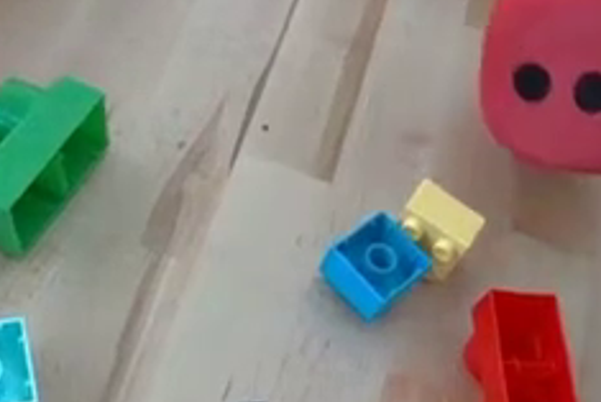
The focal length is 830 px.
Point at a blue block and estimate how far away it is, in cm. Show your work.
Pixel: (377, 259)
Edges: (342, 297), (405, 233)
Size in pixels = √((405 − 342)² + (297 − 233)²) = 90 px
Physical size ≈ 3.8 cm
Distance from the camera = focal length × physical size / size in pixels = 830 × 3.8 / 90 = 35.0 cm
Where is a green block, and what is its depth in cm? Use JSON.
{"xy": [8, 177], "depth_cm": 28.9}
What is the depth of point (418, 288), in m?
0.366
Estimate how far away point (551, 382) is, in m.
0.326
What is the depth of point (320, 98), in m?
0.397
